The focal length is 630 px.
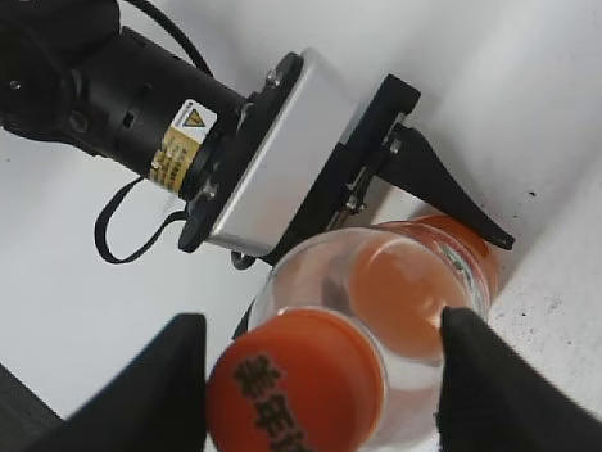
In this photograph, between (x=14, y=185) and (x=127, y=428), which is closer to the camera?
(x=127, y=428)

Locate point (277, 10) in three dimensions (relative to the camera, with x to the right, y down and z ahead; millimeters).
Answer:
(-13, -123, 363)

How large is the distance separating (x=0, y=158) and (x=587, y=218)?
37.2 centimetres

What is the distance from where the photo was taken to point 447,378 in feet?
0.355

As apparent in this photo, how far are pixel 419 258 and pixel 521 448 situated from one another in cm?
8.5

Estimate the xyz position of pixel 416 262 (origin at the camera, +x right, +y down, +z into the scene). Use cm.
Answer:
(2.9, 0.9, 15.5)

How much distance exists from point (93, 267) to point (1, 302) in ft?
0.261

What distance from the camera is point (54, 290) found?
16.84 inches

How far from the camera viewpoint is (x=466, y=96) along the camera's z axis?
32.6cm

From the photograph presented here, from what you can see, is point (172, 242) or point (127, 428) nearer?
point (127, 428)

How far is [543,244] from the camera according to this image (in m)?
0.314

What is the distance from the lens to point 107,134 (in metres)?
0.275

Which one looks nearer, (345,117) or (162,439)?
(162,439)

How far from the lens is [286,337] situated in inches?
4.29

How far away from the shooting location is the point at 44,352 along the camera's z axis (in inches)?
17.02

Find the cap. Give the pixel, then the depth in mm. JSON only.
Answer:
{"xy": [293, 398], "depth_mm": 105}

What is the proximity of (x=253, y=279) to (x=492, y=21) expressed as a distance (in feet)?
0.634

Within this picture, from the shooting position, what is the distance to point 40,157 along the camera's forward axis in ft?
1.403
